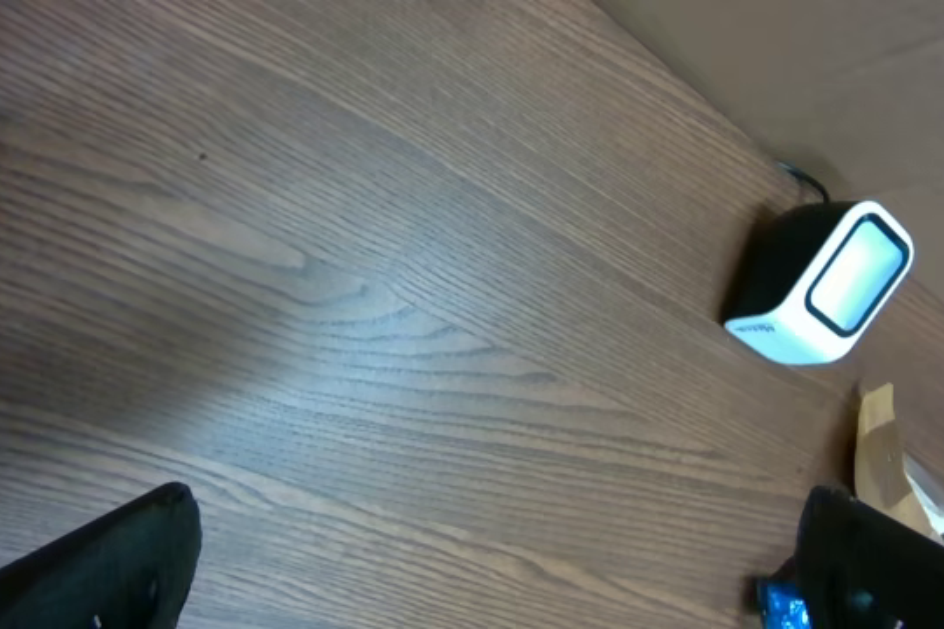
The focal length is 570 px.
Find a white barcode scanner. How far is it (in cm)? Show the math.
Pixel: (831, 254)
Endpoints: (759, 351), (870, 201)
Span in pixels = sqrt((870 - 759)^2 + (351 - 201)^2) = 187 px
Real span: about 13.9 cm
Distance from the camera = focal length * real span / span in pixels = 570 * 13.9 / 187 = 42.4 cm
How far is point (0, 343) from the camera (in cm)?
26.2
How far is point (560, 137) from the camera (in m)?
0.397
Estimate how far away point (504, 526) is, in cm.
38.5
